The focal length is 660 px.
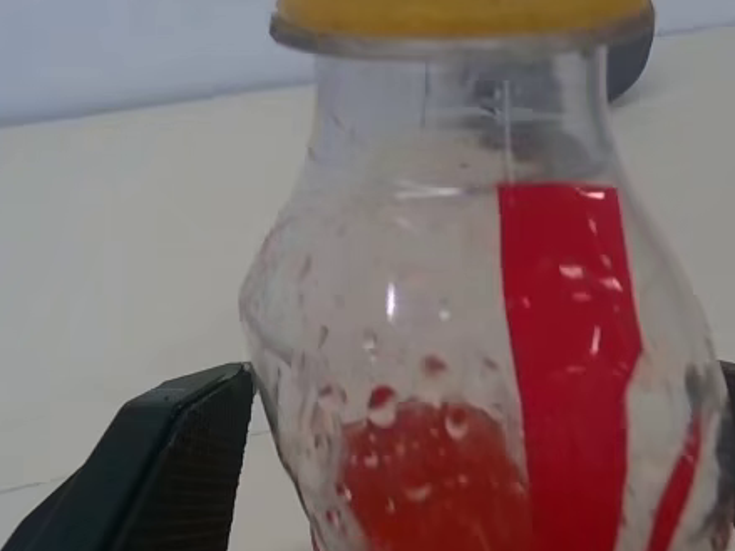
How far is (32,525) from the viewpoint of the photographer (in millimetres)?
63

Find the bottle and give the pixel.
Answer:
(491, 407)

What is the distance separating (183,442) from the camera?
74 mm

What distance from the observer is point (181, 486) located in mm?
73

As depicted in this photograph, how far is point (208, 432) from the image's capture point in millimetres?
82

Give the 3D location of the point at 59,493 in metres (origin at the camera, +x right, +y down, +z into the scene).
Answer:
(-0.031, 0.022, 0.066)

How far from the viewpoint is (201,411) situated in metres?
0.080

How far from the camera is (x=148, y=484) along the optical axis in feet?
0.216

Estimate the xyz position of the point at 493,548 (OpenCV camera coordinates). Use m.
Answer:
(0.017, 0.038, 0.087)

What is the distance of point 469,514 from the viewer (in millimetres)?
91

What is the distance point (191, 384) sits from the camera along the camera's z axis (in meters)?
0.088
